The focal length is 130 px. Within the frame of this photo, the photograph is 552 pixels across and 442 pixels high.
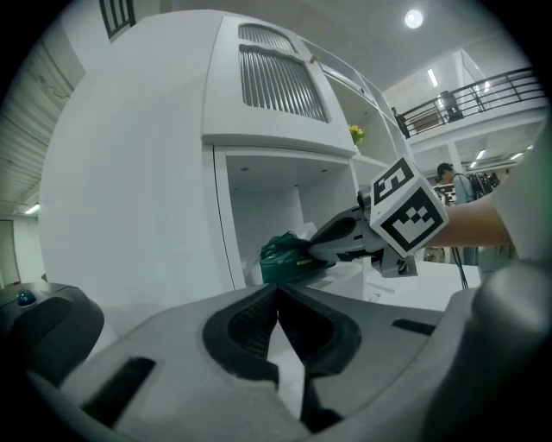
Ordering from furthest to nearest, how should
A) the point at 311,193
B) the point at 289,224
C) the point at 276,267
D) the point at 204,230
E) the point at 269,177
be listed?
the point at 289,224 > the point at 311,193 > the point at 269,177 > the point at 276,267 > the point at 204,230

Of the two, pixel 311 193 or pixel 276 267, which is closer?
pixel 276 267

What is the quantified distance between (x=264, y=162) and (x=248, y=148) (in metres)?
0.038

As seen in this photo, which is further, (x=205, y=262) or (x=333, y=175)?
(x=333, y=175)

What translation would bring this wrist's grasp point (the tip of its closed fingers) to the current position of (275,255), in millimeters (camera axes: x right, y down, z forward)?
(-9, 3, 91)

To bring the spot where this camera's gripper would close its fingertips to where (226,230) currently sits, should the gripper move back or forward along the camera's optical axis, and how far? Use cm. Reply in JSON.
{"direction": "forward", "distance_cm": 4.2}

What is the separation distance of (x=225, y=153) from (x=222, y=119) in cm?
4.6

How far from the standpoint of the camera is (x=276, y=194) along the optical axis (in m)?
0.427

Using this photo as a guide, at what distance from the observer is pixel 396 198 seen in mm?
92

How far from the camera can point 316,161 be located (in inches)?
8.85

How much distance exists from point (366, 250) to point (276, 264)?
0.416 feet

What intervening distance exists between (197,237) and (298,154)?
0.195 metres

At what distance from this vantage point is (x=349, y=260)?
0.163 m

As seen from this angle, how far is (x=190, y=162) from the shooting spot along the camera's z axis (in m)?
0.143

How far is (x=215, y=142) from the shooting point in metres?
0.146

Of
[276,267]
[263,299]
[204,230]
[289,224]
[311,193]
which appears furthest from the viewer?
[289,224]

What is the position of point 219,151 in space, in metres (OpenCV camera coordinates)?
(-0.075, -0.090, 0.152)

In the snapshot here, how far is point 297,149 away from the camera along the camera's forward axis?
0.200 metres

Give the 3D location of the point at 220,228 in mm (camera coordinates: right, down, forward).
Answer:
(-68, 10, 150)

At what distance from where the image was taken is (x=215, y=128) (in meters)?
0.135

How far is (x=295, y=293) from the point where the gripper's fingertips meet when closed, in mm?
25

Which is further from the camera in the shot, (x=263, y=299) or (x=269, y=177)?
(x=269, y=177)

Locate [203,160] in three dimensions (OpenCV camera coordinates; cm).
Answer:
(-9.2, -7.6, 14.4)

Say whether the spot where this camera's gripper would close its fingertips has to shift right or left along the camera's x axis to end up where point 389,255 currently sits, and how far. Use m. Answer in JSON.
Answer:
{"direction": "right", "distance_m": 0.121}

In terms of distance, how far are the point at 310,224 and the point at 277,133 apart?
0.186 meters

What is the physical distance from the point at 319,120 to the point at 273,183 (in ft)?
0.603

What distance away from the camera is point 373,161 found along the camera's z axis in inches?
11.66
